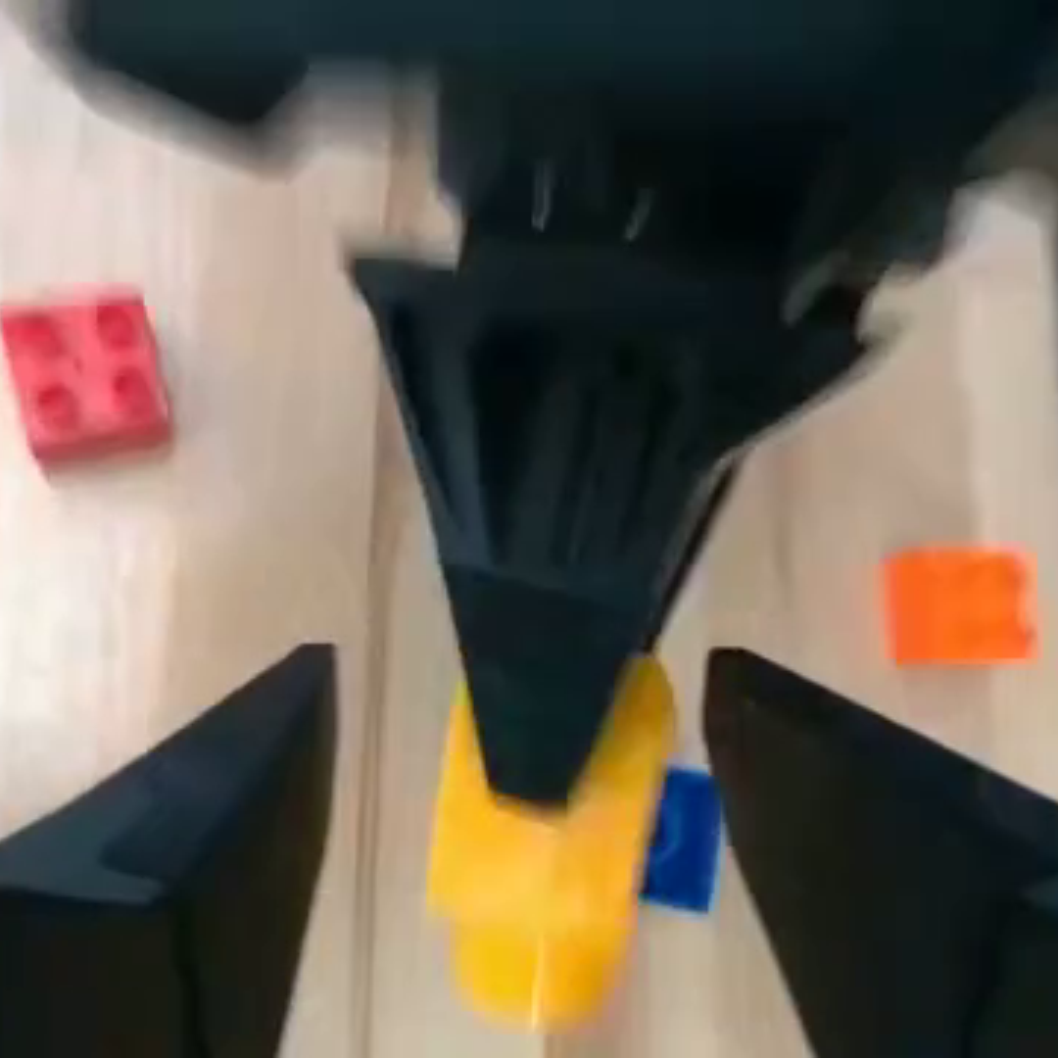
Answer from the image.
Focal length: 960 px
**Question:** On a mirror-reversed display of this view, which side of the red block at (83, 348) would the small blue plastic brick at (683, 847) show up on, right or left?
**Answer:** Left

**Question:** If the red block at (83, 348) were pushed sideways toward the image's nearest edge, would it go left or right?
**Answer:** Left

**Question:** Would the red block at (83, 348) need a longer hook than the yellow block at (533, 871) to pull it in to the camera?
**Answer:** Yes

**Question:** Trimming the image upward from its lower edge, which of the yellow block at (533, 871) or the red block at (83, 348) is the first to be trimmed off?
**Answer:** The yellow block

